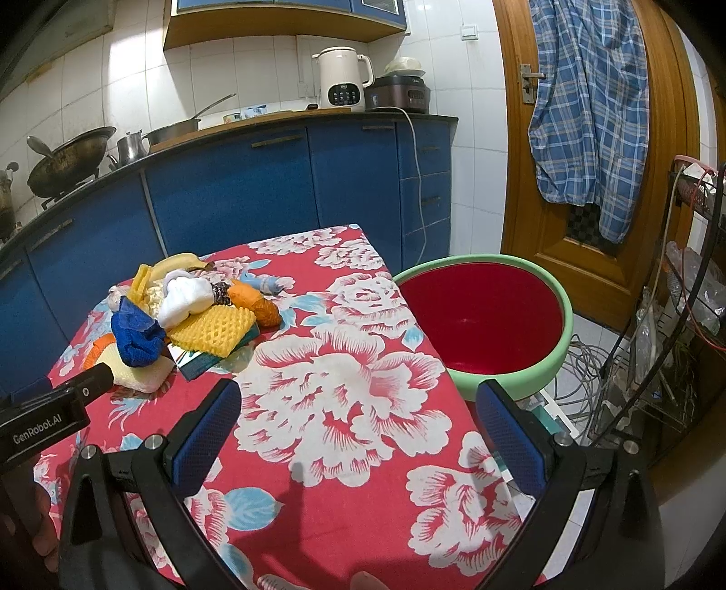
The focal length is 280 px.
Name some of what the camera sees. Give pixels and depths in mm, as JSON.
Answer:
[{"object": "red basin", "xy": [486, 312], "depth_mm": 421}]

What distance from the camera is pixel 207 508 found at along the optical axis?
0.395ft

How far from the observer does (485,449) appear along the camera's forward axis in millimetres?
147

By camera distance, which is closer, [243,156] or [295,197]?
[243,156]

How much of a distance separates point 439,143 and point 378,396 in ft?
4.010

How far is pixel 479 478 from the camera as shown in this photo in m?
0.131

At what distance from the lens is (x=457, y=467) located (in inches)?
5.53

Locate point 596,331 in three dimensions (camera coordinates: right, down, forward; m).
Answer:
(1.033, 0.134, 0.899)

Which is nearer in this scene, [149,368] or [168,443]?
[168,443]

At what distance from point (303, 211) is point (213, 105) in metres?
0.459

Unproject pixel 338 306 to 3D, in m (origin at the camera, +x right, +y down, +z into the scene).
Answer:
(-0.024, 0.006, 0.293)

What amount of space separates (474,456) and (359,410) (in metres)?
0.087

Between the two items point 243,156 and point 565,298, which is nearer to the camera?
point 565,298

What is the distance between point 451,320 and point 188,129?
94.1cm

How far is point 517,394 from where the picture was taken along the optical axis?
0.216m

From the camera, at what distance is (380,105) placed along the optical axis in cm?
105.3

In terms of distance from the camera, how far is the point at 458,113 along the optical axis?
1.026 meters

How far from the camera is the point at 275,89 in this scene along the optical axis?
3.174 ft
